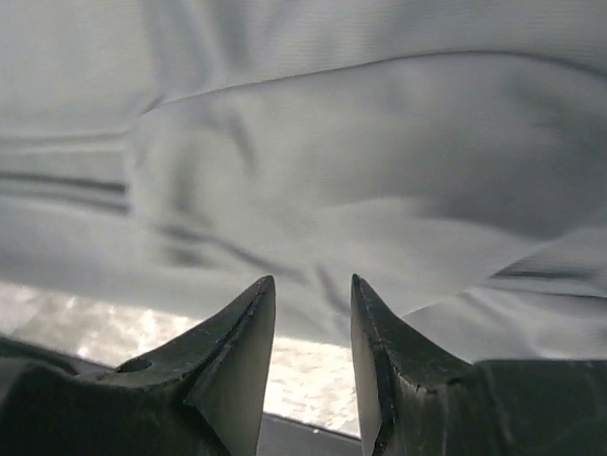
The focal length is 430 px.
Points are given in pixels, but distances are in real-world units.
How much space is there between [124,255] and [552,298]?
25.0 centimetres

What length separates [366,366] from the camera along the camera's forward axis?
94 millimetres

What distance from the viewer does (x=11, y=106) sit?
0.24 metres

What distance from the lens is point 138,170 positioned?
22.9 cm

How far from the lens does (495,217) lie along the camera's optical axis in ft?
0.54

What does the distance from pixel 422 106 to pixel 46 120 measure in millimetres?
195

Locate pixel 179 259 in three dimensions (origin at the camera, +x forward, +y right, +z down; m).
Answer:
(0.265, -0.075, 0.019)

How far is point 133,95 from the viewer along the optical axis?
0.651 ft

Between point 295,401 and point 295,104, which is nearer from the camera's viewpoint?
point 295,104

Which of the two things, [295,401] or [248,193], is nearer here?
[248,193]

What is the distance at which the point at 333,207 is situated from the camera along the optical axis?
19.3cm

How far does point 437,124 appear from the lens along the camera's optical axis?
0.494ft

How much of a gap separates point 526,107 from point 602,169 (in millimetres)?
34

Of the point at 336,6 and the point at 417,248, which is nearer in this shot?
the point at 336,6

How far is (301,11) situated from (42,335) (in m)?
0.45

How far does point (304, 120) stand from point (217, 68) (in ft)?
0.13

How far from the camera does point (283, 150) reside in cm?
18.5

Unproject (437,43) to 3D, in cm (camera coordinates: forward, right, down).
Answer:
(13.4, 4.3, -5.9)

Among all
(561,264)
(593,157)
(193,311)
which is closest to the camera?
(593,157)

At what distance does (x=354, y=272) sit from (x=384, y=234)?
0.03m

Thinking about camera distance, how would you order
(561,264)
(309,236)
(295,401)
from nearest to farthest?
(561,264) → (309,236) → (295,401)

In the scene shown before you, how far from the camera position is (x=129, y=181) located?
237 mm

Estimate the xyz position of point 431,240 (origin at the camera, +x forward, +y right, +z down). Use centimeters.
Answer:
(18.3, 5.5, 0.5)
